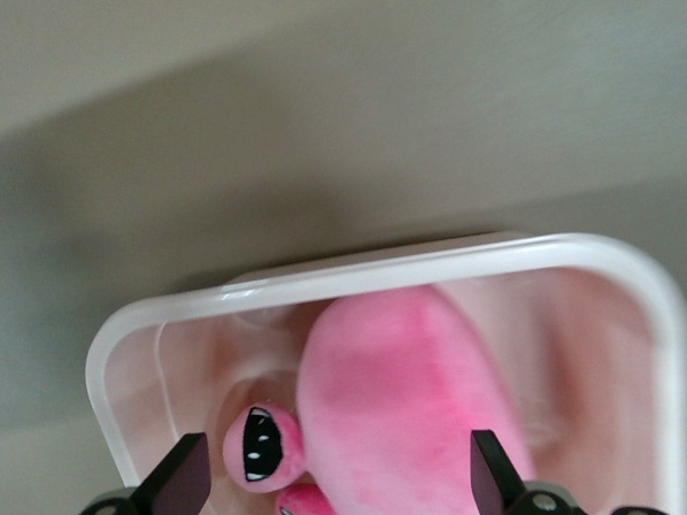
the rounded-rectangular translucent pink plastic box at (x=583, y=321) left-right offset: 17.2 cm right
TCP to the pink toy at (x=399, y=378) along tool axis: 10.1 cm
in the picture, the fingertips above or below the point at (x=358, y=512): above
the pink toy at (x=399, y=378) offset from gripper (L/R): 2.9 cm right
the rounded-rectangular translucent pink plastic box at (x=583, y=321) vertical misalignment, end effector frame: 0.8 cm up
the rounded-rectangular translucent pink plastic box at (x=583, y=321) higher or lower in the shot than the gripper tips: higher
